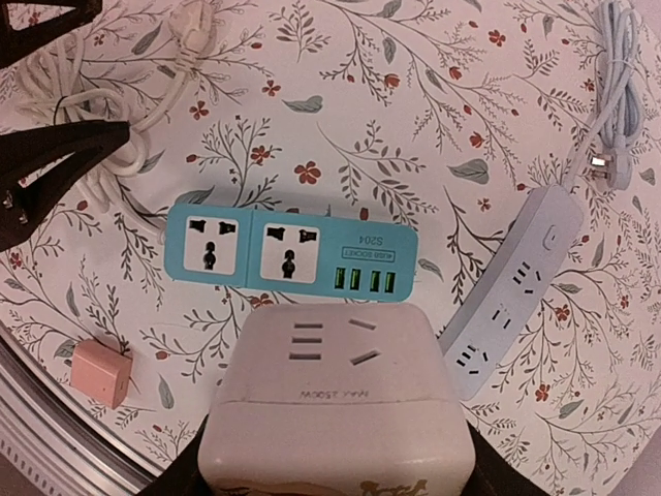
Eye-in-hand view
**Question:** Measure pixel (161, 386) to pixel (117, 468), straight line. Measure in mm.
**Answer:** 123

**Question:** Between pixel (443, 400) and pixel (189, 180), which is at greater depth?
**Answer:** pixel (189, 180)

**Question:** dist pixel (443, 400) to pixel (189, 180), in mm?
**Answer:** 222

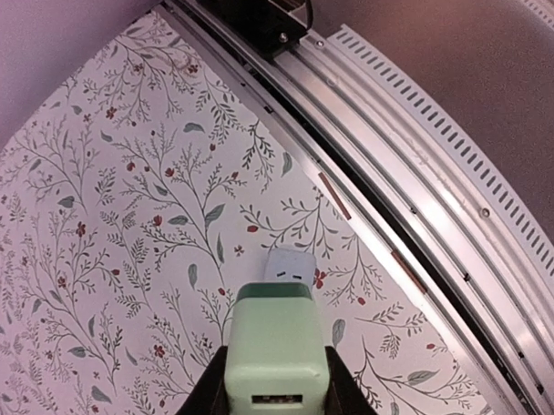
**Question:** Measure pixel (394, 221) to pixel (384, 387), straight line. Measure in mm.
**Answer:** 171

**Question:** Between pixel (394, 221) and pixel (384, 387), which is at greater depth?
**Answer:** pixel (394, 221)

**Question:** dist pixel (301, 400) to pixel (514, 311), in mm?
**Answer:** 313

